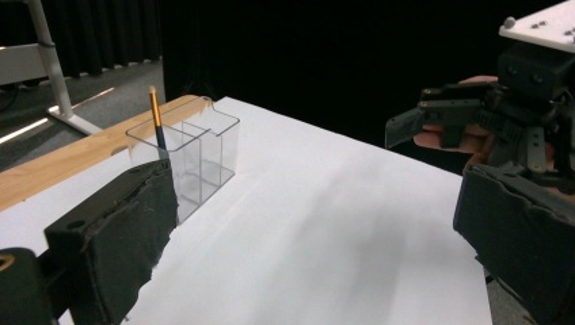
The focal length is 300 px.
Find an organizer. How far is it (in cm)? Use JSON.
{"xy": [189, 145], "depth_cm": 29.5}
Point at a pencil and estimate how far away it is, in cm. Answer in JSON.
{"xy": [160, 138], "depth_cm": 30.4}
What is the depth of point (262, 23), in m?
1.343
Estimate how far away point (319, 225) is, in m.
0.368
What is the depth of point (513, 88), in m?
0.230
